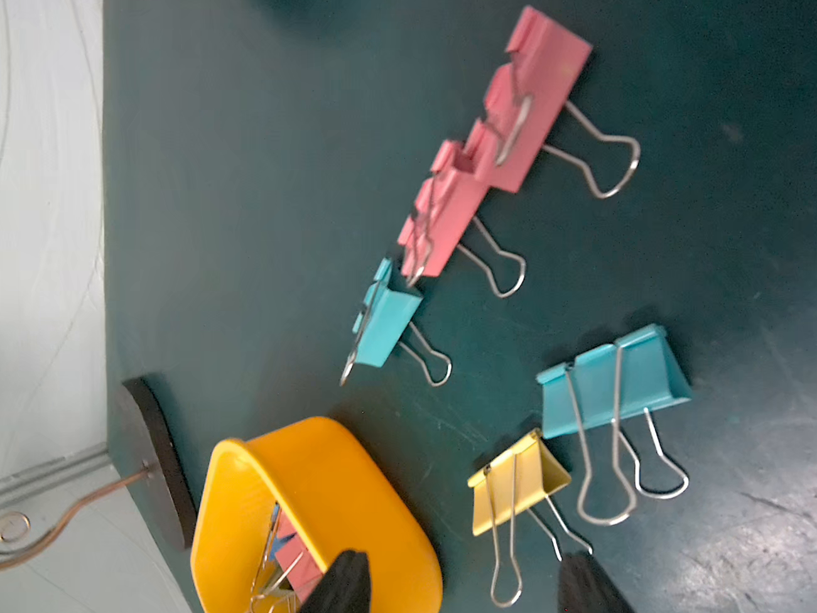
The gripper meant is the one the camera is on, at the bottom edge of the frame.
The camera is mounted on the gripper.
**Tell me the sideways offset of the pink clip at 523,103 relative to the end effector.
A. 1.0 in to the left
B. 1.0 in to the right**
B

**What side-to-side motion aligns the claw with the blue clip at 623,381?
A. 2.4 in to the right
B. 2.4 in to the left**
A

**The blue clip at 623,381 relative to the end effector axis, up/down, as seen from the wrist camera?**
0.3 in up

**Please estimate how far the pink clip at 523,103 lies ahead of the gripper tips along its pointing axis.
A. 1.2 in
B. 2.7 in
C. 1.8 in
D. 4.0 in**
D

